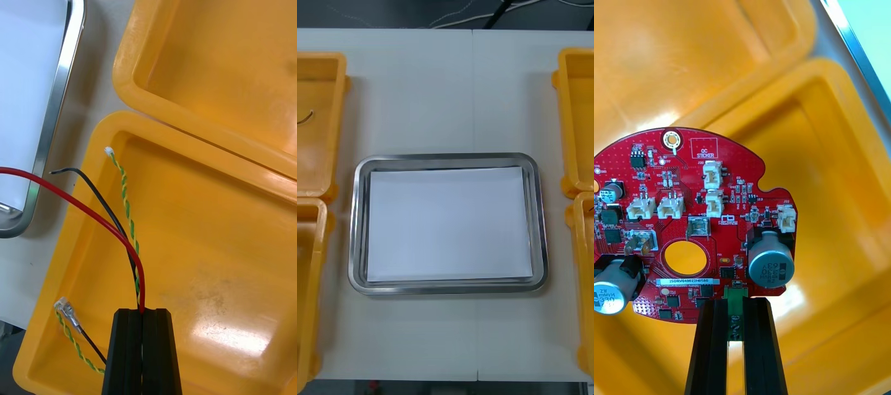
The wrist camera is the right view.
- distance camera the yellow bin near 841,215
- The z-distance from the camera to the yellow bin near 841,215 is 26.8 cm.
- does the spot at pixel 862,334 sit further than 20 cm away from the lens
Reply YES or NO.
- YES
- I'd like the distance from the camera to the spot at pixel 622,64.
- Looking through the camera, the spot at pixel 622,64 is about 22.9 cm away.
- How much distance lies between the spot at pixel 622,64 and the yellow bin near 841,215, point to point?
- Taking depth into account, the spot at pixel 622,64 and the yellow bin near 841,215 are 27.2 cm apart.
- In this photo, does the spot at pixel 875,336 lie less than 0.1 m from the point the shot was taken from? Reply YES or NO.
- NO
